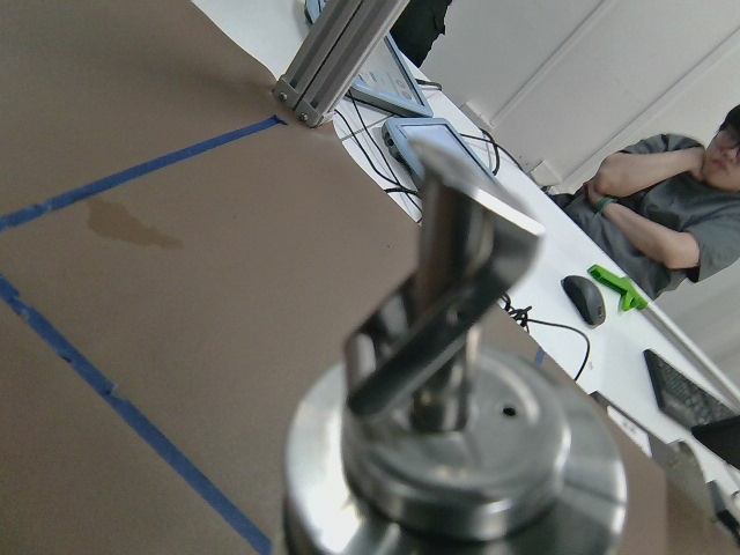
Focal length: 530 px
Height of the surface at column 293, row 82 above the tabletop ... 0.033 metres
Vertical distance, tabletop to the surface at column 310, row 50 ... 0.075 metres
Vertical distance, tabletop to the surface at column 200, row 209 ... 0.000 metres
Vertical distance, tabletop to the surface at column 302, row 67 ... 0.053 metres
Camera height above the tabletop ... 0.319 metres
